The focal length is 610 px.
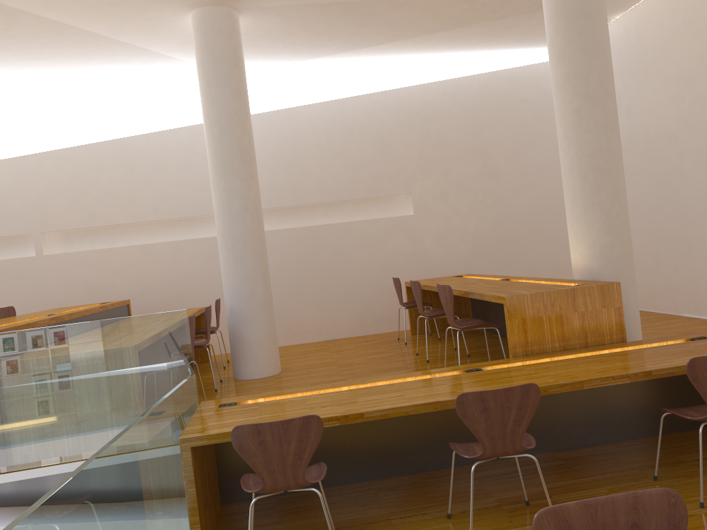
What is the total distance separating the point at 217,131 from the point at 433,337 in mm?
3067

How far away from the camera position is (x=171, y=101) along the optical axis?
7.23 meters

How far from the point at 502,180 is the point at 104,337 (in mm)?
5434

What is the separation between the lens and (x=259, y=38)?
6156mm

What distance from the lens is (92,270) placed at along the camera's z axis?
23.0 ft

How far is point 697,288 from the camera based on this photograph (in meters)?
5.83

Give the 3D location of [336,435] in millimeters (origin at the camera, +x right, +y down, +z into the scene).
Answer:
(-100, 1006, 3618)

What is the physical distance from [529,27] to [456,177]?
1.85 m

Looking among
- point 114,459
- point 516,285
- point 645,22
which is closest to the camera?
point 114,459

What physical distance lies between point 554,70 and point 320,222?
12.2ft

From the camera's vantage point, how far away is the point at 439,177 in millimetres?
7476

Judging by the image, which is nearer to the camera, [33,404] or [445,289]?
[33,404]

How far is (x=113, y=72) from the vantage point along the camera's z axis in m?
6.68

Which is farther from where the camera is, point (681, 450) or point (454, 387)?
point (681, 450)

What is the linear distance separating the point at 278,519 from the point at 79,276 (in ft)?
15.8

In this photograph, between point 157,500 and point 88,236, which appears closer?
point 157,500

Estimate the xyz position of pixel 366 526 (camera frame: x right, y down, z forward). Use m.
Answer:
(0.07, 1.30, 3.04)

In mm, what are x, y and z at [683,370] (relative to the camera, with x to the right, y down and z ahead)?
(1665, 534, 3086)

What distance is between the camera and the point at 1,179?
22.6ft

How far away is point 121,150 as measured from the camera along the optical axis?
7.05 metres

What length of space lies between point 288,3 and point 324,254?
2.91 metres

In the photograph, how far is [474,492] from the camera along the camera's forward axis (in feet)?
10.8

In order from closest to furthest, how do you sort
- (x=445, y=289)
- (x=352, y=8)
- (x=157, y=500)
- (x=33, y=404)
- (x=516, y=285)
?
(x=157, y=500)
(x=33, y=404)
(x=445, y=289)
(x=516, y=285)
(x=352, y=8)
